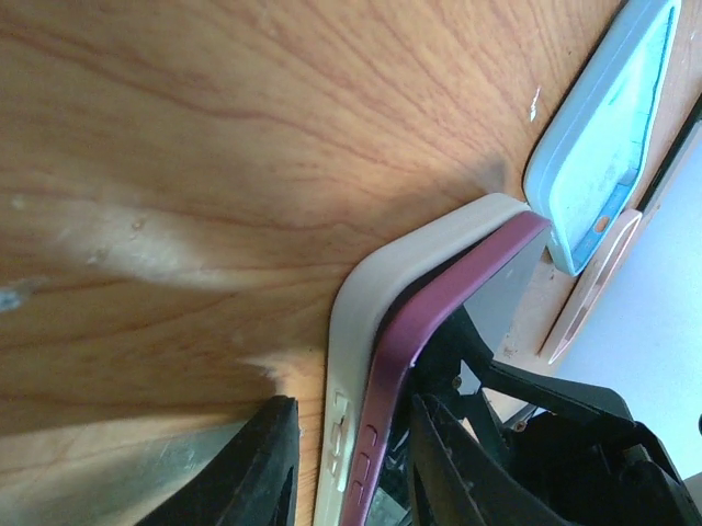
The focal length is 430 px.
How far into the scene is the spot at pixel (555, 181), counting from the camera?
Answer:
13.7 centimeters.
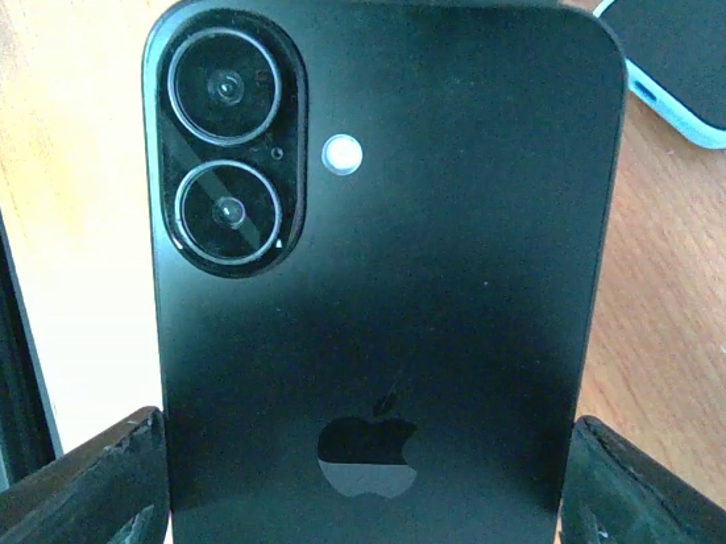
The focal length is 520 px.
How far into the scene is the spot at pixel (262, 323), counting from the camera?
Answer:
8.1 centimeters.
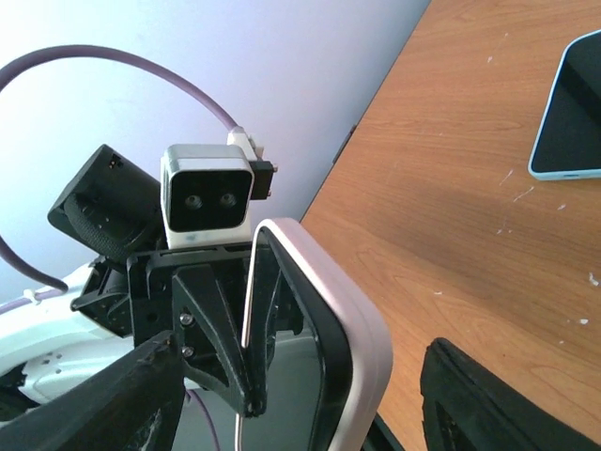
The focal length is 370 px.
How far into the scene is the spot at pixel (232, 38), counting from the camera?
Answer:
62.3 centimeters.
